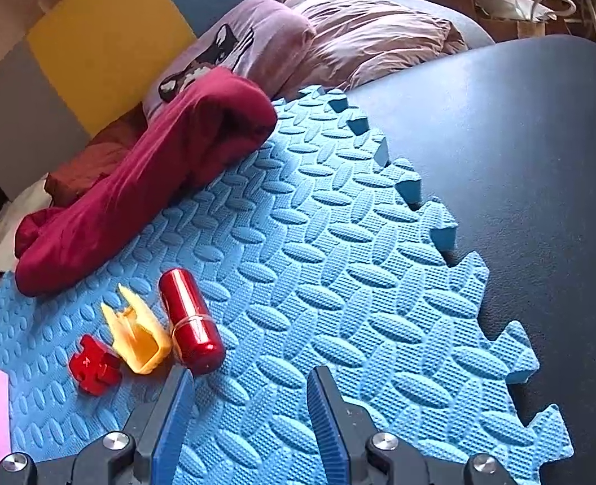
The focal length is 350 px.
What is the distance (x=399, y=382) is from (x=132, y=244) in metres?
0.252

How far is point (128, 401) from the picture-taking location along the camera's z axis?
7.42 inches

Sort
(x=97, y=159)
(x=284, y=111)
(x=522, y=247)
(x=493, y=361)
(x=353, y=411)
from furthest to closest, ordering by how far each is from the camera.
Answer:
(x=97, y=159) → (x=284, y=111) → (x=522, y=247) → (x=493, y=361) → (x=353, y=411)

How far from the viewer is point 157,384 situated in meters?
0.190

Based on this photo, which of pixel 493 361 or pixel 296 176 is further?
pixel 296 176

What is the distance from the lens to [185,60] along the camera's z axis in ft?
2.134

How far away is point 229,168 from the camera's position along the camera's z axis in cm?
30.7

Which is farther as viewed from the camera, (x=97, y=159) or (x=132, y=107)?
(x=132, y=107)

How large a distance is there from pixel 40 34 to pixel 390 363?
102.7 centimetres

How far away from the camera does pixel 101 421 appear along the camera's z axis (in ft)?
0.604

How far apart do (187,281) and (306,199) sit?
0.101m

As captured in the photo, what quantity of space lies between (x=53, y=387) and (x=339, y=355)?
239 millimetres

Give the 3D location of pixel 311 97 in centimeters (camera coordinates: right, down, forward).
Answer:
(1.7, -15.1, 34.0)

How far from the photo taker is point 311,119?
12.25 inches

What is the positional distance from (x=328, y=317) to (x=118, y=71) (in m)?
0.846

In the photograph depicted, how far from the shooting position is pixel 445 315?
0.535ft

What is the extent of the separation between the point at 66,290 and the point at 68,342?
0.071 m

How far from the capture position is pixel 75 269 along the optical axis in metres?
0.279

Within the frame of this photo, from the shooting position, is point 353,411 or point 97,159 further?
point 97,159

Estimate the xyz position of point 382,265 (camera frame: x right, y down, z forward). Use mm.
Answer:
(48, 12, 194)

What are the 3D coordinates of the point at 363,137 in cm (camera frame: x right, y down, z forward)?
(5.4, -8.5, 26.9)

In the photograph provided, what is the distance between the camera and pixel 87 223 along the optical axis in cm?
28.3

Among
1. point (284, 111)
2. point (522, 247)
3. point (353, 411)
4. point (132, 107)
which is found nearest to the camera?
point (353, 411)
